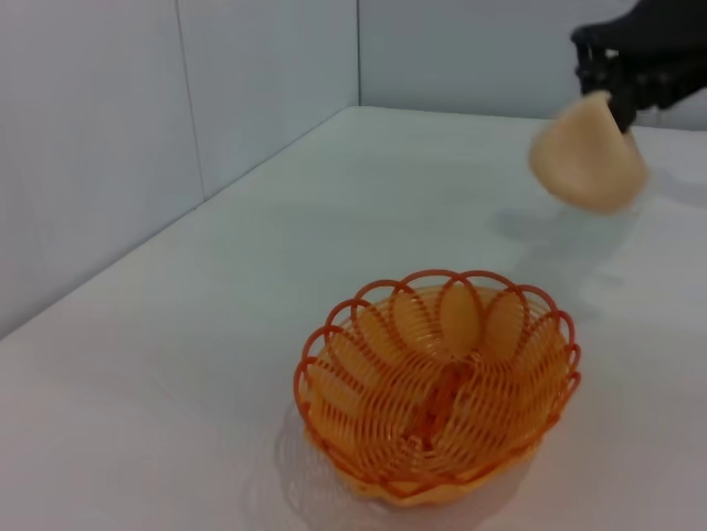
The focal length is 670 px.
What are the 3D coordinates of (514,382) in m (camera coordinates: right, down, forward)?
(0.091, 0.062, 0.367)

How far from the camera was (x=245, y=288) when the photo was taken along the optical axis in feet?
1.64

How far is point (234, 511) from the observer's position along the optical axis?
0.32 meters

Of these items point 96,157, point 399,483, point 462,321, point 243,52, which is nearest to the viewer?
point 399,483

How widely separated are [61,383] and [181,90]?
28.4 cm

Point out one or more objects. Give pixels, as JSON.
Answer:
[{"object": "pastry", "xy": [589, 164]}]

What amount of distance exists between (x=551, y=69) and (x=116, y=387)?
668 mm

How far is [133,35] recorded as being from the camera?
20.19 inches

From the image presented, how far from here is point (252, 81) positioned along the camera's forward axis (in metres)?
0.68

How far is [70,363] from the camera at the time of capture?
421 mm

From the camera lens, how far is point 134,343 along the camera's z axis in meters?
0.44

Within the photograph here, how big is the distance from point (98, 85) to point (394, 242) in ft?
0.84

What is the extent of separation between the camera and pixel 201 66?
60.0cm

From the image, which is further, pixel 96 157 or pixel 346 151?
pixel 346 151

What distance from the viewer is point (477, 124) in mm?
857

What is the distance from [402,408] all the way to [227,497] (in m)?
0.10

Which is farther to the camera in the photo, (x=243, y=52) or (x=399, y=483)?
(x=243, y=52)

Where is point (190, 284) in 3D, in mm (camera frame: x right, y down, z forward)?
(-116, 12, 505)
